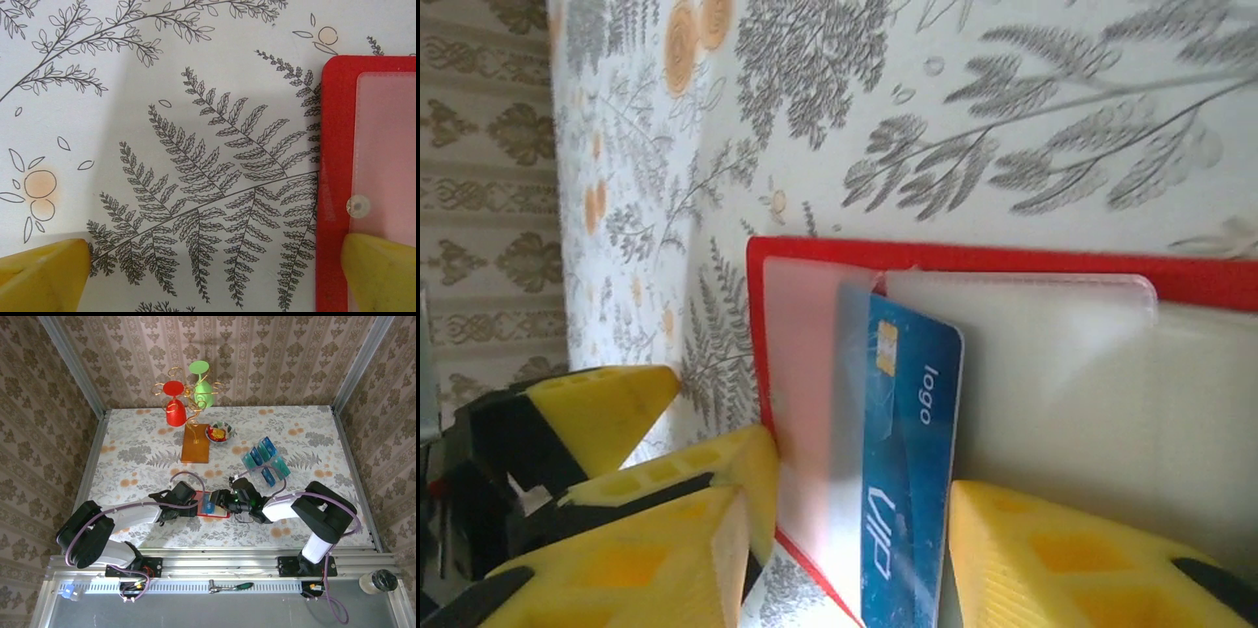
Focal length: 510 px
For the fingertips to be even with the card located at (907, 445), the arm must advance 2 centimetres.
